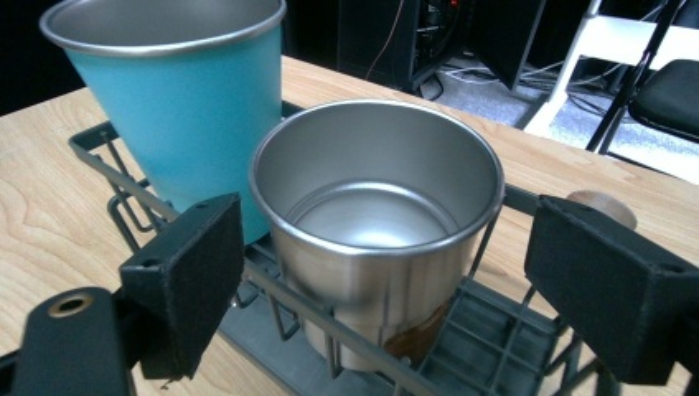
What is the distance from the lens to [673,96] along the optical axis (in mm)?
767

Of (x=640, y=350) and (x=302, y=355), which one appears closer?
(x=640, y=350)

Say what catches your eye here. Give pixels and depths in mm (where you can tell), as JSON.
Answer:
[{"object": "steel cup", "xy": [379, 212]}, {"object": "teal cup", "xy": [177, 91], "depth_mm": 119}, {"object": "dark wire rack", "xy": [111, 169]}]

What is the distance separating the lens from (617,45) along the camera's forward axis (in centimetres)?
133.1

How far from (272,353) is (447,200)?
116mm

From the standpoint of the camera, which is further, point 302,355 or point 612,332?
point 302,355

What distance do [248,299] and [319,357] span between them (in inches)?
1.93

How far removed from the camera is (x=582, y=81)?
5.456ft

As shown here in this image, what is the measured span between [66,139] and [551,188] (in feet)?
1.498

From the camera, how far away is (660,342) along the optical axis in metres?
0.062

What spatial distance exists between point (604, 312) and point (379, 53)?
1.467m

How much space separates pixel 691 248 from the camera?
0.253m

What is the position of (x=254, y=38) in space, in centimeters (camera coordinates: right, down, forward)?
(-3.2, -5.6, 12.4)

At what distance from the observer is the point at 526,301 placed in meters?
0.167

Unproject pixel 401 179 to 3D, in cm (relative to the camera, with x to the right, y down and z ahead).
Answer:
(2.3, -0.9, 15.7)

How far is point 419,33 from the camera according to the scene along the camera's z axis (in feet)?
5.288

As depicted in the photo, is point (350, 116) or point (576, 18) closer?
point (350, 116)

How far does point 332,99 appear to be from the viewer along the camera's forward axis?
1.359 ft
